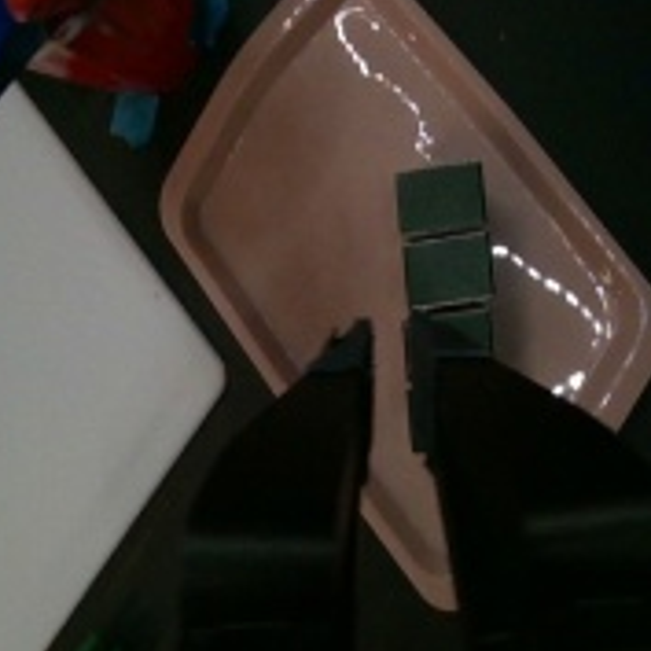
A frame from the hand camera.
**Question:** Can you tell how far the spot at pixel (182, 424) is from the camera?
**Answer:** 30.7 centimetres, roughly.

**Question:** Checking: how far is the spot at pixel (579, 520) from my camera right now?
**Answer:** It's 7.1 centimetres away.

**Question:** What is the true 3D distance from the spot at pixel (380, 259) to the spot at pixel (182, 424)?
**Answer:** Roughly 12.1 centimetres.

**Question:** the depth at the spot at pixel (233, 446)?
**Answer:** It's about 8.8 centimetres away.

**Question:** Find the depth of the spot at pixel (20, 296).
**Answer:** Roughly 33.0 centimetres from the viewpoint.

